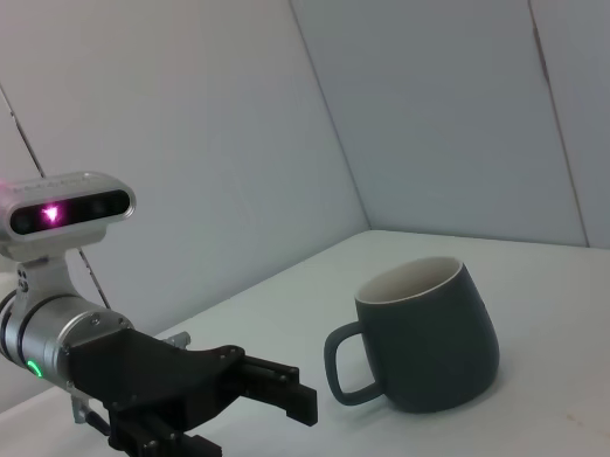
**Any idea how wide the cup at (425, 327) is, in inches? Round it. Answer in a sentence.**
The breadth of the cup at (425, 327) is about 5 in.

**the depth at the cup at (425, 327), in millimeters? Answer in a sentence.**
The z-distance from the camera to the cup at (425, 327) is 467 mm.

